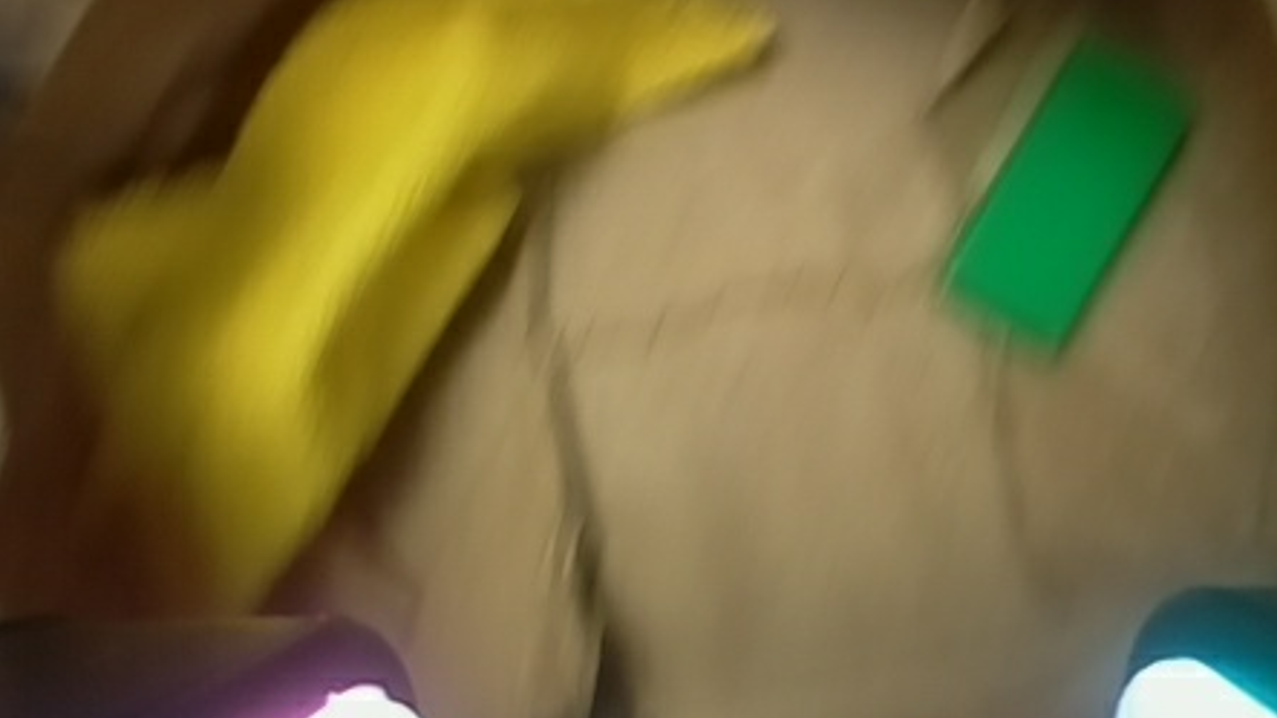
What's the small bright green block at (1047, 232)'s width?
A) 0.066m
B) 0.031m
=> B
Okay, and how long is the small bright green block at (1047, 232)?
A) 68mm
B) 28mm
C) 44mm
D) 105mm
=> A
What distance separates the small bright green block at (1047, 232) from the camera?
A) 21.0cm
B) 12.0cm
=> A
